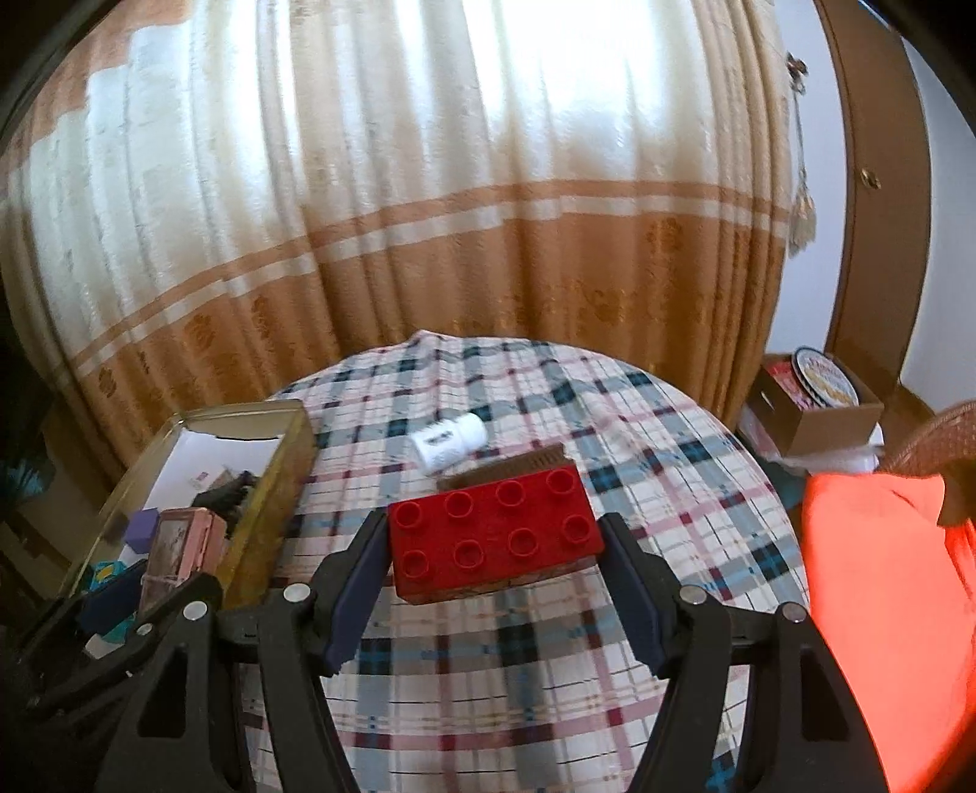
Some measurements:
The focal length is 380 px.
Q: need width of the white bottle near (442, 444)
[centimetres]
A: 3.3 centimetres
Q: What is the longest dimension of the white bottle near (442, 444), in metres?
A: 0.058 metres
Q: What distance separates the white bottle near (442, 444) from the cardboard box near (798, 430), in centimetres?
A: 82.0 centimetres
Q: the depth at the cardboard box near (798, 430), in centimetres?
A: 64.3 centimetres
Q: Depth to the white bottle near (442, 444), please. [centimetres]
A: 27.4 centimetres
